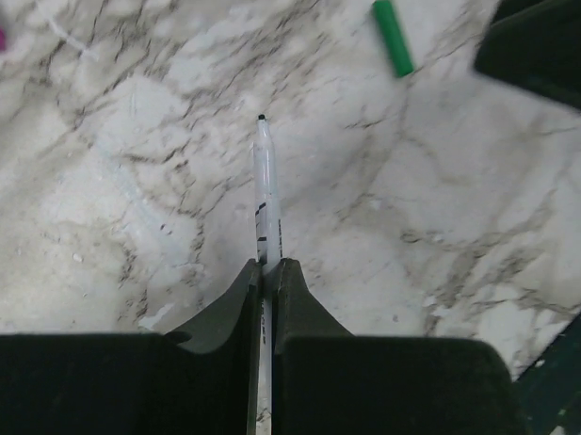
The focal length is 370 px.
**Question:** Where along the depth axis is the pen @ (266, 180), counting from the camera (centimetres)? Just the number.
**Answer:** 14

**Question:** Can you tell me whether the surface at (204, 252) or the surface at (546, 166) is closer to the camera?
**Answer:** surface at (204, 252)

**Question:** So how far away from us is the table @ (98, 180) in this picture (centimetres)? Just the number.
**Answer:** 17

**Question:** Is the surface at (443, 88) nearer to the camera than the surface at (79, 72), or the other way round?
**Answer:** surface at (79, 72)

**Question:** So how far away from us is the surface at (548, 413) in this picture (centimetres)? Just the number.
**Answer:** 24

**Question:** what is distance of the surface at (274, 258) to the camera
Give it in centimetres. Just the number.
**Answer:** 14

